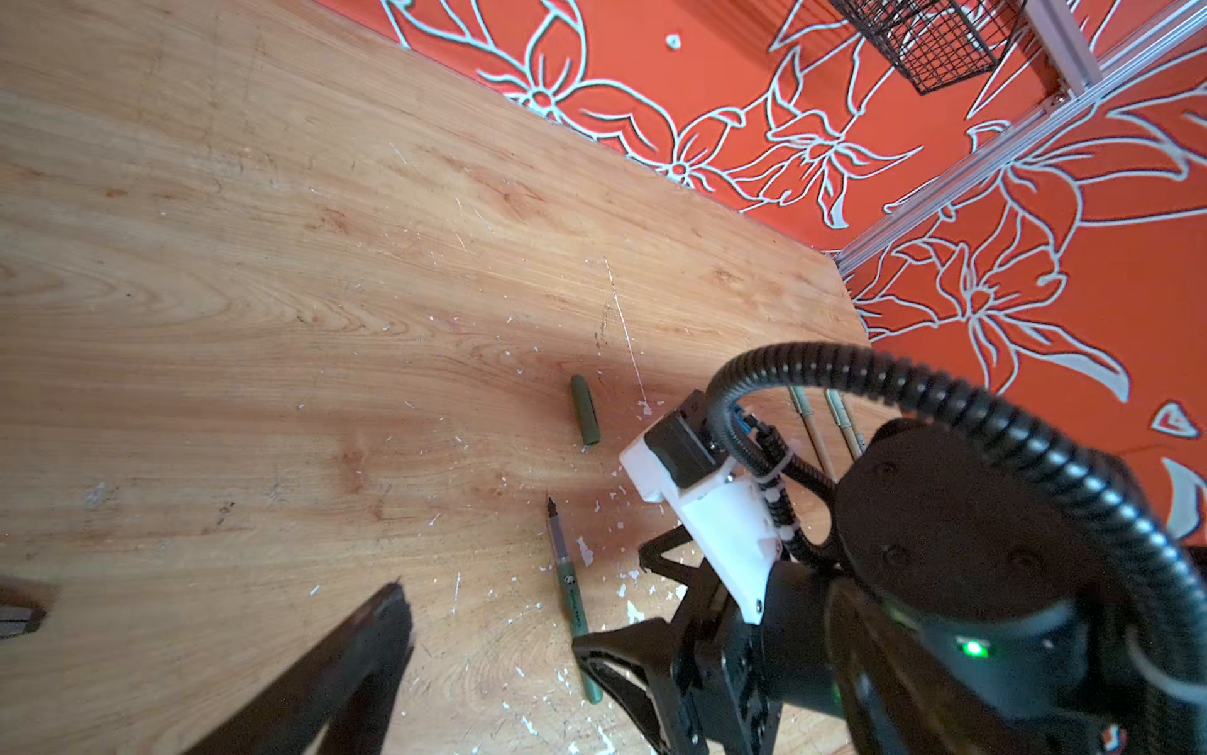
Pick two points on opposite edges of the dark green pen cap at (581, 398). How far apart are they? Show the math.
Physical size ~ 6.0 cm
Opposite edges: (575, 374), (593, 444)
Size in the image = sqrt((593 - 575)**2 + (444 - 374)**2) = 72 px
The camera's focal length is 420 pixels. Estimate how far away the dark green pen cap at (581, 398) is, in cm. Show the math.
Distance from the camera = focal length * physical size / size in the image = 420 * 6.0 / 72 = 35.0 cm
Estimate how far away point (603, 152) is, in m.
0.576
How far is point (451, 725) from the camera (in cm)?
23.3
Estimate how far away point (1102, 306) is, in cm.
59.2
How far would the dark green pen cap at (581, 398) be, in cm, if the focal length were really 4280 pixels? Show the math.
Distance from the camera = focal length * physical size / size in the image = 4280 * 6.0 / 72 = 356.7 cm
